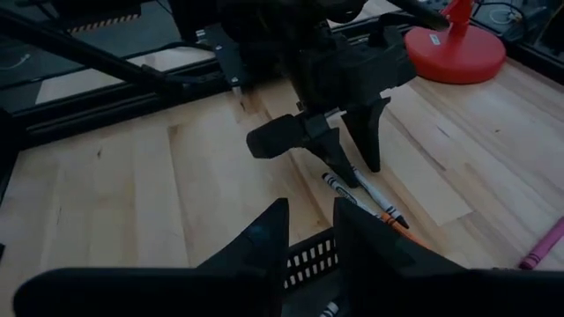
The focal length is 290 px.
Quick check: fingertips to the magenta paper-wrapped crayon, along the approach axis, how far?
112 mm

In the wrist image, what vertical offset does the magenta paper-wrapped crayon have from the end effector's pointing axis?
down by 99 mm

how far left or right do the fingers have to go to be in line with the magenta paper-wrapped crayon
right by 219 mm

